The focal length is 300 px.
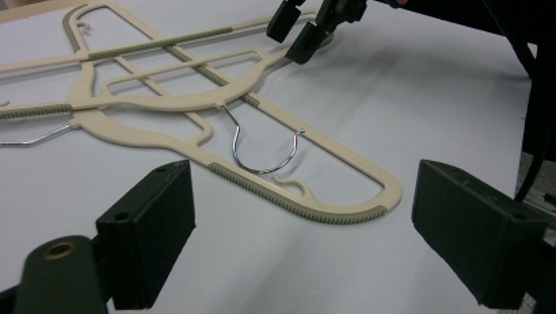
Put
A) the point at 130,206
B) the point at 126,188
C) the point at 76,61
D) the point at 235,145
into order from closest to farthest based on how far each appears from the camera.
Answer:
the point at 130,206 → the point at 126,188 → the point at 235,145 → the point at 76,61

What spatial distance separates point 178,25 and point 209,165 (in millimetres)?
234

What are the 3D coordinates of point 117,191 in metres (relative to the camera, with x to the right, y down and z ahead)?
(-0.101, 0.022, 0.186)

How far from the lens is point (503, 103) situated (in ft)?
1.004

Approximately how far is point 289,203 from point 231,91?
12.6cm

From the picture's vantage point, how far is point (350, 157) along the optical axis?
0.736 ft

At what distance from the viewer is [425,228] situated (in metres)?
0.093

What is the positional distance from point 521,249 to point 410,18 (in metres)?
0.470

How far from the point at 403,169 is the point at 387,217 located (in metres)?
0.050

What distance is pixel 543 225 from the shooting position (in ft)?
0.209

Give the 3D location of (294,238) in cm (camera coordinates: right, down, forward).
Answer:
(1.0, 4.9, 17.5)

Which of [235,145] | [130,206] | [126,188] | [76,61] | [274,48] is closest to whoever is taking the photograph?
[130,206]

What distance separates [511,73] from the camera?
351mm

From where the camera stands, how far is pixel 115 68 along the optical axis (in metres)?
0.280

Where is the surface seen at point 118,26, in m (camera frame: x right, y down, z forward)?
(-0.184, -0.151, 0.338)

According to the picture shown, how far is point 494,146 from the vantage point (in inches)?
10.04

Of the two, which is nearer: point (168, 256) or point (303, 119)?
point (168, 256)

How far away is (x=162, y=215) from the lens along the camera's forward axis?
0.255 ft

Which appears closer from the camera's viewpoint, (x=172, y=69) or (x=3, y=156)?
(x=3, y=156)

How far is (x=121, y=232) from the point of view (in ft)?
0.216

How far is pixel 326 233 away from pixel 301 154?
0.067 metres

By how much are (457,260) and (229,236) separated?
0.400ft

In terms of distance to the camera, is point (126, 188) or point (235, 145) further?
point (235, 145)
